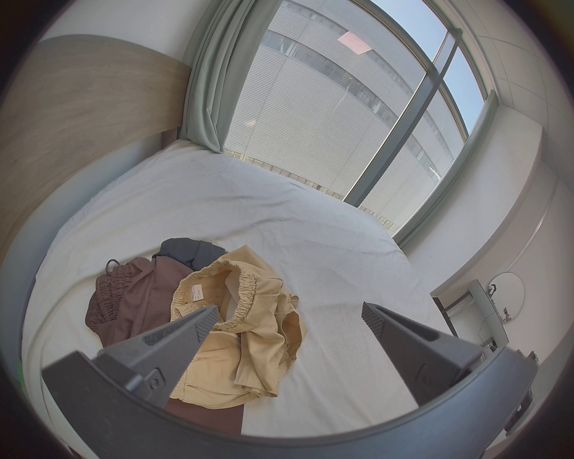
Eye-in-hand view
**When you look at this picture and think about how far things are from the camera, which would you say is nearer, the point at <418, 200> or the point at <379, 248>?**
the point at <379, 248>

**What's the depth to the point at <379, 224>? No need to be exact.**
149 centimeters

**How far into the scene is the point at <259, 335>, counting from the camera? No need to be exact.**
23 centimeters

